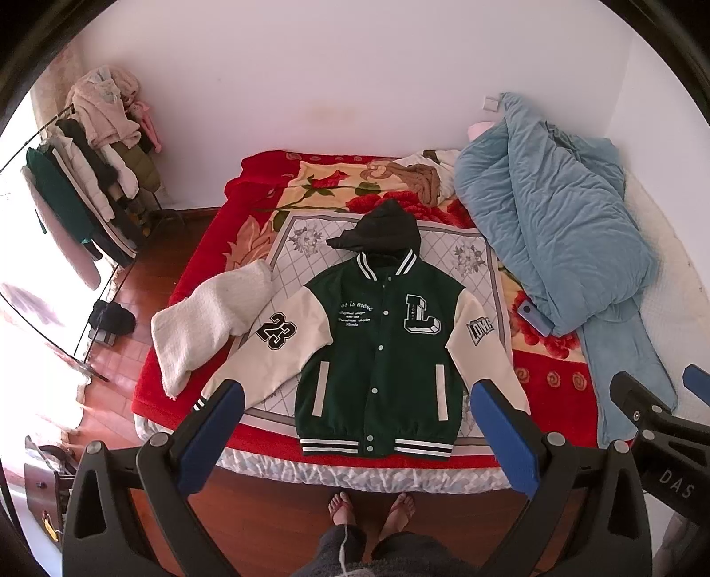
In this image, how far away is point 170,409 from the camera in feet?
1.95

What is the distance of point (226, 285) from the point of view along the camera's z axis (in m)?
0.76

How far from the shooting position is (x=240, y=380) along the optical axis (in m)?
0.67

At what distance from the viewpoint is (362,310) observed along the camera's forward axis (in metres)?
0.79

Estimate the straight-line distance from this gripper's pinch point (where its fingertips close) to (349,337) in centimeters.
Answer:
62.3

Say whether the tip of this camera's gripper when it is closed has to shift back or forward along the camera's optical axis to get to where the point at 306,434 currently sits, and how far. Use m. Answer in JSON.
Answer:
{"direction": "forward", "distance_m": 0.432}

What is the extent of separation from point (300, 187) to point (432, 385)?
0.98 m

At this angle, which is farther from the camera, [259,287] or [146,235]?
[146,235]

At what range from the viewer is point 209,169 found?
4.663 ft

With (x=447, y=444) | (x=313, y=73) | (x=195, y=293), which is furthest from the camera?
(x=313, y=73)

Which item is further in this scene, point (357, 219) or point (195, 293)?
point (357, 219)

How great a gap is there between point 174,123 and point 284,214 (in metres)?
1.10

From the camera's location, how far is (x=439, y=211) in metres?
1.05

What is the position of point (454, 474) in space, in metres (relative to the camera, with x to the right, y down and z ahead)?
(0.246, 0.433, 0.545)

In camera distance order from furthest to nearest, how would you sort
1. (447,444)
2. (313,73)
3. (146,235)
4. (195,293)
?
(146,235), (313,73), (195,293), (447,444)

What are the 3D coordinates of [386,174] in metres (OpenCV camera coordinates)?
(0.146, -0.601, 1.194)

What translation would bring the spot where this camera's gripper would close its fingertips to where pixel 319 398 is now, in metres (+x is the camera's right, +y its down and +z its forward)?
(-0.088, 0.205, 0.503)

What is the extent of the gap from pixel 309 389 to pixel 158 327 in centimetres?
49.2

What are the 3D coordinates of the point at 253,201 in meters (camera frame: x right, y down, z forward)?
(-0.443, -0.430, 1.069)

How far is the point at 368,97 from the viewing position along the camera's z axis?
1029 mm

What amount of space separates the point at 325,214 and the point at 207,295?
0.56 metres

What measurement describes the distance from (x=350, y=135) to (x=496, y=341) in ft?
3.85

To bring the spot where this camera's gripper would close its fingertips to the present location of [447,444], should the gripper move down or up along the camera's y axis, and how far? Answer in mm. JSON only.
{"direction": "down", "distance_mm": 299}

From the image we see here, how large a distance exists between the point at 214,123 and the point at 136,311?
125.2cm

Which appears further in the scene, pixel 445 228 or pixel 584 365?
pixel 445 228

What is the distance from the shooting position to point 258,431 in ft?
1.92

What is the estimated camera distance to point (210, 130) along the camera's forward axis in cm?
118.7
